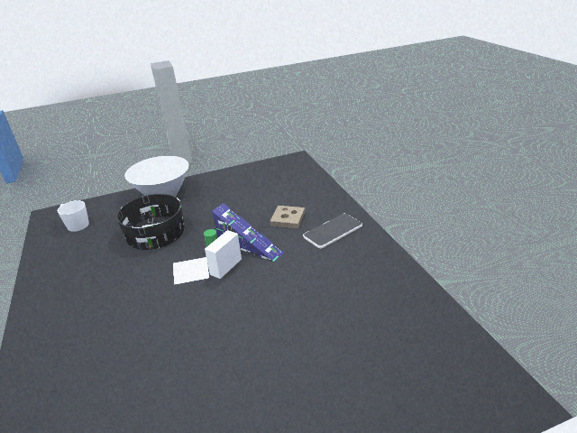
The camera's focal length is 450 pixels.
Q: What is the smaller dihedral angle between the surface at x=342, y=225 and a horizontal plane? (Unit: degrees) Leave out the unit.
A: 0
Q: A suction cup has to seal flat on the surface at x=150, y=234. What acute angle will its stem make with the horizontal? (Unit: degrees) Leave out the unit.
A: 4
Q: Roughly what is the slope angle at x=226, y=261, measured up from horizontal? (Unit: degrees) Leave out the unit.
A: 90
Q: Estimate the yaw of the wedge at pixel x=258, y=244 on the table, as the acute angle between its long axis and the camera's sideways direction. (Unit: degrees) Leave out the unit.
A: 33
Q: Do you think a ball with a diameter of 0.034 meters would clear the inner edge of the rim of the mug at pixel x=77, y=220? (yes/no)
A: yes
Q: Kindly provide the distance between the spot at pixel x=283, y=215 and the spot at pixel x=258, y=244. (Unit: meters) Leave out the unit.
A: 0.165
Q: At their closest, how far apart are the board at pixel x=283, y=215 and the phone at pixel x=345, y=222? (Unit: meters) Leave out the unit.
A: 0.036
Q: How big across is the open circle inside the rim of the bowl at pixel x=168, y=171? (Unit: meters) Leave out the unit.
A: 0.188
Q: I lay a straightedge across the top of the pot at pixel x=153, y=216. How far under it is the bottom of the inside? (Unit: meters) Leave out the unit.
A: 0.072
